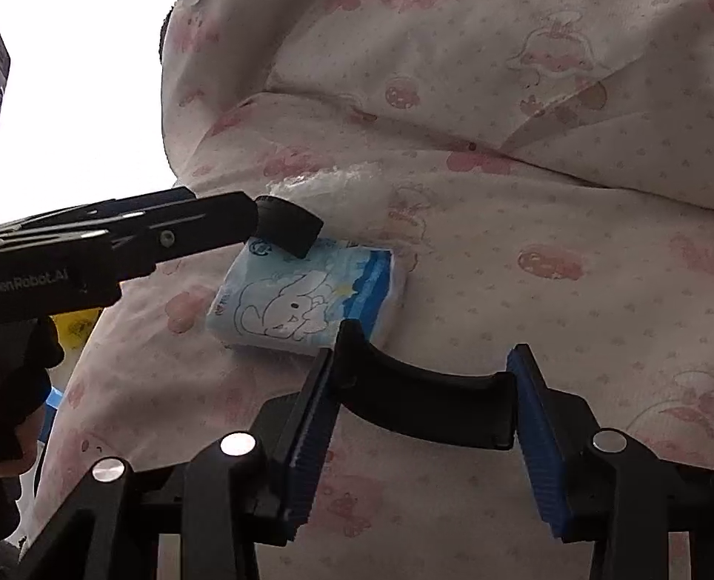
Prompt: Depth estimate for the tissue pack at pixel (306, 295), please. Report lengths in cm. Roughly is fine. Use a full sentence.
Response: Seen from the camera, the tissue pack at pixel (306, 295) lies at a depth of 18 centimeters.

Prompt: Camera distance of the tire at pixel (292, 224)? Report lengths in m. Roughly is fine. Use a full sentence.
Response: From where the picture was taken, the tire at pixel (292, 224) is about 0.20 meters away.

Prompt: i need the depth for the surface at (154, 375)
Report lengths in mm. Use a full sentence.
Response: Looking through the camera, the surface at (154, 375) is about 194 millimeters away.

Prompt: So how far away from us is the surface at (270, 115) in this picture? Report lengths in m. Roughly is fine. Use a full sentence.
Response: The range from the camera to the surface at (270, 115) is 0.37 meters.

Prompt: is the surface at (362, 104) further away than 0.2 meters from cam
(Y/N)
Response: Y

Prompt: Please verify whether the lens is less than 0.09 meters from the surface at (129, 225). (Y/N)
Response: N

